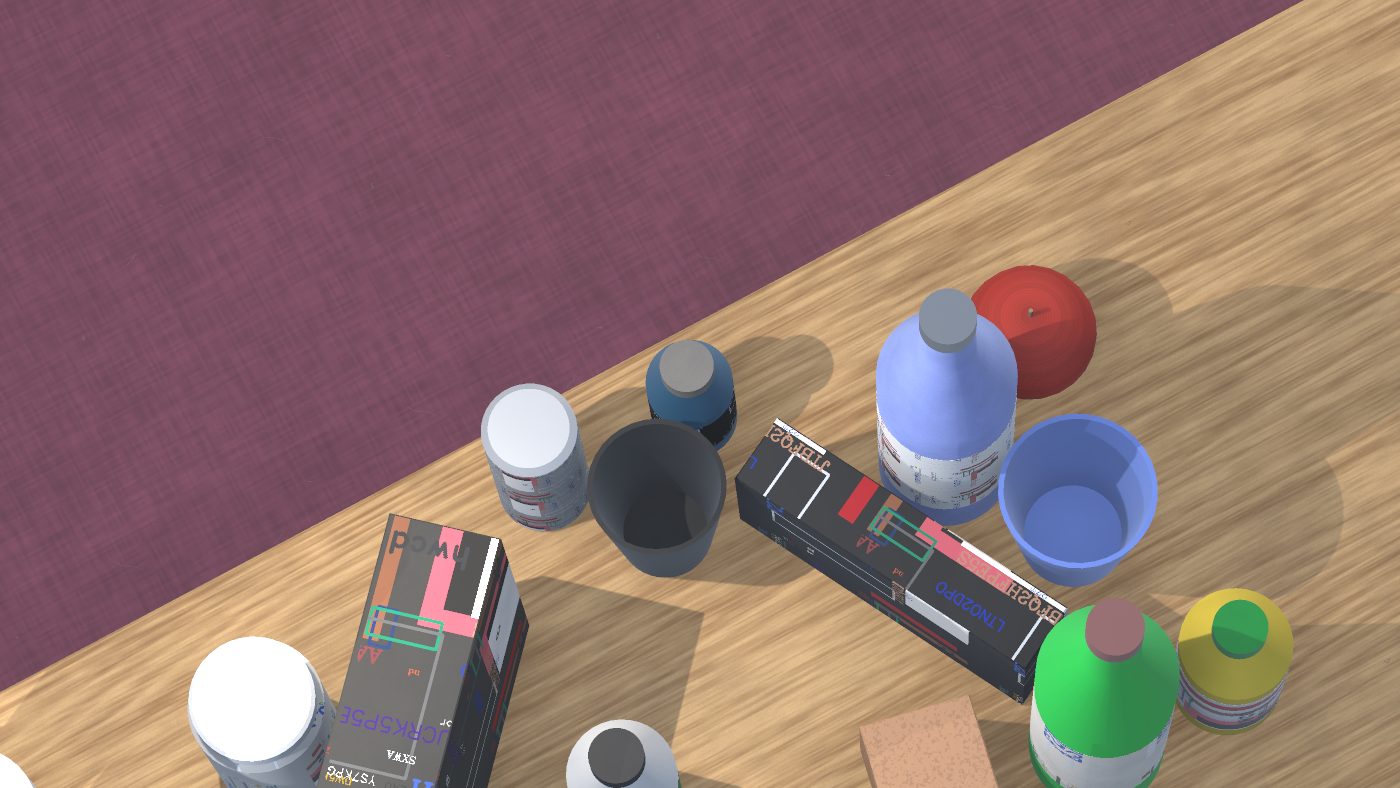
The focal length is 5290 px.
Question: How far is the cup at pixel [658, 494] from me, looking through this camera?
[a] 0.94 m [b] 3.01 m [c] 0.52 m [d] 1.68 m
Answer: b

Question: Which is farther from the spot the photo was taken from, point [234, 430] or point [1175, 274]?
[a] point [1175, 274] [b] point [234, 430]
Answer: b

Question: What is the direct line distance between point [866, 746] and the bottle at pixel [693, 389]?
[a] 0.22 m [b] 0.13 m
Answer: a

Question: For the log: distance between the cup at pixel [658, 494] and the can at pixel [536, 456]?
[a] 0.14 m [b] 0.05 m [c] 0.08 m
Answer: a

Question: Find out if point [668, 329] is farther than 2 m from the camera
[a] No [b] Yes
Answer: b

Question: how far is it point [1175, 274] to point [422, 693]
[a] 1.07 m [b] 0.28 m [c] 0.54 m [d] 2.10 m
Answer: c

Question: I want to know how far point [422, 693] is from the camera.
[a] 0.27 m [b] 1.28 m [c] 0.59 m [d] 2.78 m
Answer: d

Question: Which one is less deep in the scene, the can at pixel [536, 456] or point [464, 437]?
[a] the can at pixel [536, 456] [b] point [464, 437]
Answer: a

